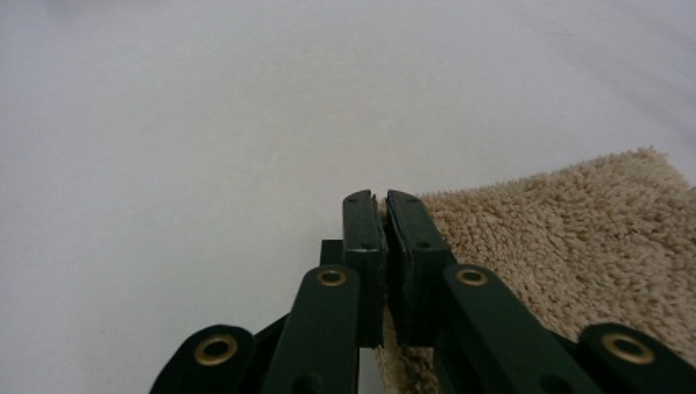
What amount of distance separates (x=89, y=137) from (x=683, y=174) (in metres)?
0.27

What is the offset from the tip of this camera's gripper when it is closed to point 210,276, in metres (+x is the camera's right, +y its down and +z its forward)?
(-0.060, 0.023, 0.021)

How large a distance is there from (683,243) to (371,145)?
11.2cm

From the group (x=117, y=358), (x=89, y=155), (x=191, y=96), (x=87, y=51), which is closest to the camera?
(x=117, y=358)

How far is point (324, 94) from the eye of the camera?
18.5 centimetres

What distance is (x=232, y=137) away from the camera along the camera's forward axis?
0.560ft

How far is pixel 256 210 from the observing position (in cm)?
14.8

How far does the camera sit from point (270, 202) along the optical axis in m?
0.15

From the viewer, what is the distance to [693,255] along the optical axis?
0.303ft

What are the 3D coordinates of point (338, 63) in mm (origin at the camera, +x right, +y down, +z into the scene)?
(-5, -74, 198)

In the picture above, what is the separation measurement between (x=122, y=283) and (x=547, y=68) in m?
0.23

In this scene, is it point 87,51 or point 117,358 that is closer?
point 117,358

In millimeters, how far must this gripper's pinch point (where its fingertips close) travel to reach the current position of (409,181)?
48

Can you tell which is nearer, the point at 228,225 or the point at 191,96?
the point at 228,225

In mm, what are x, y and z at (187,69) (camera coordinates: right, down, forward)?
(-89, -71, 199)

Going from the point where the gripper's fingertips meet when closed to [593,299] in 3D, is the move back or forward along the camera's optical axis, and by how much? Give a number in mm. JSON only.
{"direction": "back", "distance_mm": 23}

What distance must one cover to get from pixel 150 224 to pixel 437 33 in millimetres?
185

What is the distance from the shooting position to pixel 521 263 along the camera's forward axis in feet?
0.31

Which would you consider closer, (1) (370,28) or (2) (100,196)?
(2) (100,196)

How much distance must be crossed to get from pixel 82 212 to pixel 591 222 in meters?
0.19

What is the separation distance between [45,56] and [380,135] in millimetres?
203

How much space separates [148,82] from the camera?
0.19 metres

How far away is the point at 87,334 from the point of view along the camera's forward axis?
123 millimetres

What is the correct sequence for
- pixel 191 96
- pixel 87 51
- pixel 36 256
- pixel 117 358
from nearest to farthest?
pixel 117 358 < pixel 36 256 < pixel 191 96 < pixel 87 51

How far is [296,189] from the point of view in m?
0.15

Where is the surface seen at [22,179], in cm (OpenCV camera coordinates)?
(-14.6, -0.8, 15.9)

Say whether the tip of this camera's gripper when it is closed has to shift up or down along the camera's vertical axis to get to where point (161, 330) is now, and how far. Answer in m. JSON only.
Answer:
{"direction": "down", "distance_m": 0.040}
